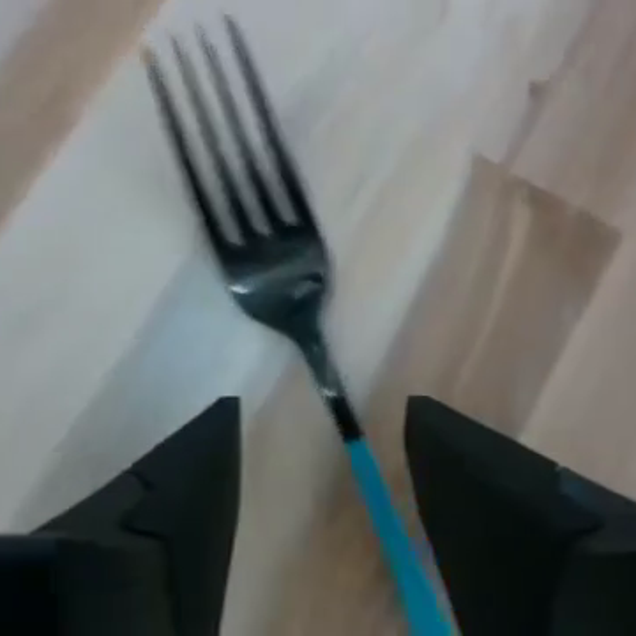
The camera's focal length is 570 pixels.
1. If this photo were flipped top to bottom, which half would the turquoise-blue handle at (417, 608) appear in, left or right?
right
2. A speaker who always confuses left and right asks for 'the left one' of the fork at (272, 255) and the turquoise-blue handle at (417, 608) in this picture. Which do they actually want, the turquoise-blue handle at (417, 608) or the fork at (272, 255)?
the turquoise-blue handle
